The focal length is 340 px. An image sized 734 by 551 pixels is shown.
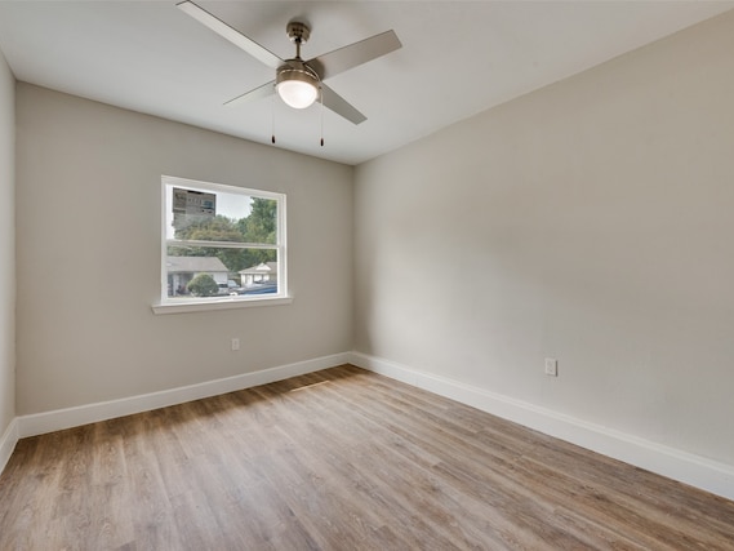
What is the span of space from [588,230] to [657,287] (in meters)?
0.52

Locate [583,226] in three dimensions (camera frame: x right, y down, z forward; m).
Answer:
(1.47, -0.33, 2.30)

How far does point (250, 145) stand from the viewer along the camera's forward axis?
3.45 meters

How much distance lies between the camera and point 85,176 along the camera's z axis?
8.59ft

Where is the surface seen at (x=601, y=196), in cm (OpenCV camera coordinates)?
(154, -52, 222)

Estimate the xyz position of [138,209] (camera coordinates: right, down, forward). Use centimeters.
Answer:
(-190, -55, 283)

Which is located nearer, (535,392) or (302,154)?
(535,392)

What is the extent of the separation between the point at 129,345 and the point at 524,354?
317 cm

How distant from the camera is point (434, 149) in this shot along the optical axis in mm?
3283

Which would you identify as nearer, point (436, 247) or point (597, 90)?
point (597, 90)

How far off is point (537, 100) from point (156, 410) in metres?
3.92

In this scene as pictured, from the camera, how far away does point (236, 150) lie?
3357 millimetres

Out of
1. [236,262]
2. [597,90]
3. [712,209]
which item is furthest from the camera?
[236,262]

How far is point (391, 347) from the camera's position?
3.79 m

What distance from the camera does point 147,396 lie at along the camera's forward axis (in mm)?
2866

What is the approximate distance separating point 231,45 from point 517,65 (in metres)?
1.80

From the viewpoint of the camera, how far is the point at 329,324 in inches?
162

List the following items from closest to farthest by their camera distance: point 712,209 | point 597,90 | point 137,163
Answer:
1. point 712,209
2. point 597,90
3. point 137,163

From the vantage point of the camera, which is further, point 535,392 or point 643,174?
point 535,392

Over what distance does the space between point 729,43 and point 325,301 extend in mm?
3651

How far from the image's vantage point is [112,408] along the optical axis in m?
2.71

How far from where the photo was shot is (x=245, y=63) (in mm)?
2172

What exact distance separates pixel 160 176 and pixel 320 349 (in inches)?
94.2
